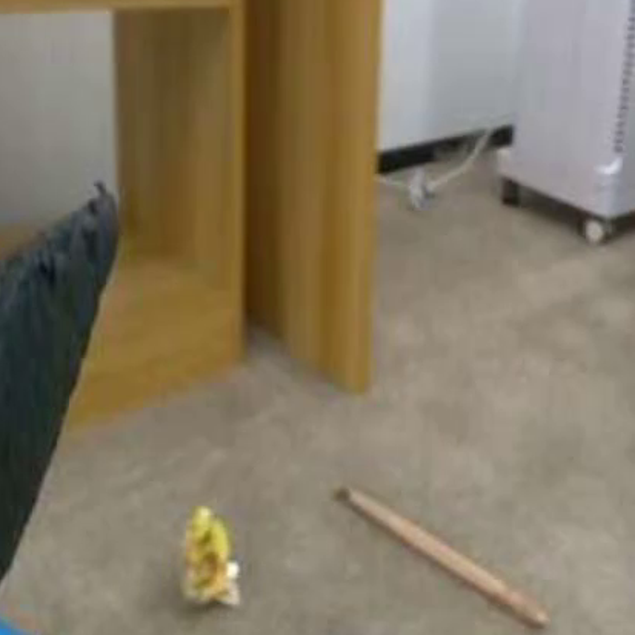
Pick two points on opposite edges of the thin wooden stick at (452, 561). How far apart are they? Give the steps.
Actual span ~ 25.2 cm
Endpoints: (340, 489), (548, 624)
Span in pixels = sqrt((548 - 340)**2 + (624 - 489)**2) = 248 px
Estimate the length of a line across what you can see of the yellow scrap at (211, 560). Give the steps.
Actual span ~ 9.3 cm
Endpoints: (211, 509), (211, 606)
Span in pixels = 606 - 509 = 97 px
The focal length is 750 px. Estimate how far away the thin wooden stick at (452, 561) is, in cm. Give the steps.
Distance from the camera = focal length * actual span / span in pixels = 750 * 25.2 / 248 = 76.2 cm
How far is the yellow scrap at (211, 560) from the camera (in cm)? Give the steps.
Distance from the camera = focal length * actual span / span in pixels = 750 * 9.3 / 97 = 71.9 cm
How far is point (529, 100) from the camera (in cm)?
166.7
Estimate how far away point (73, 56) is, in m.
1.32
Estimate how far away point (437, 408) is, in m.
1.02
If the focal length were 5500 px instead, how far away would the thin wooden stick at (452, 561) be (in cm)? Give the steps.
Distance from the camera = focal length * actual span / span in pixels = 5500 * 25.2 / 248 = 558.9 cm
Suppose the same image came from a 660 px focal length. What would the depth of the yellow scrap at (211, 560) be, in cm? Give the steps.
Distance from the camera = focal length * actual span / span in pixels = 660 * 9.3 / 97 = 63.3 cm
